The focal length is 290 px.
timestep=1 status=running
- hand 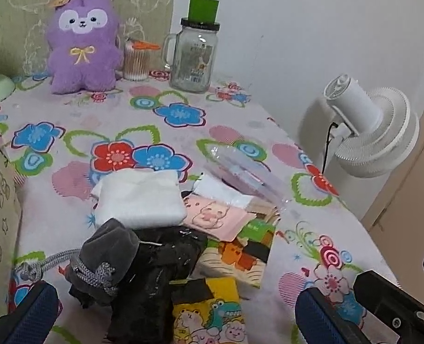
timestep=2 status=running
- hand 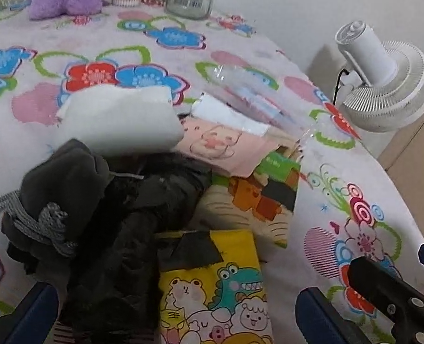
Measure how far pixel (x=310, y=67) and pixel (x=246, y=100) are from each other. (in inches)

25.0

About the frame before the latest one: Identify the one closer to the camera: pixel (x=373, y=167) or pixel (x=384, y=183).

pixel (x=373, y=167)

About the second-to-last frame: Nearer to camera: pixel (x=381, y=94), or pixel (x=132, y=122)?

pixel (x=132, y=122)

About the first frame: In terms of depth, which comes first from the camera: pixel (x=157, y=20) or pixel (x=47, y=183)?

pixel (x=47, y=183)

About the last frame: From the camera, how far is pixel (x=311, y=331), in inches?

3.5

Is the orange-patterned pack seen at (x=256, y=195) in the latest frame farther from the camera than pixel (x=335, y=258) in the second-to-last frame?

no

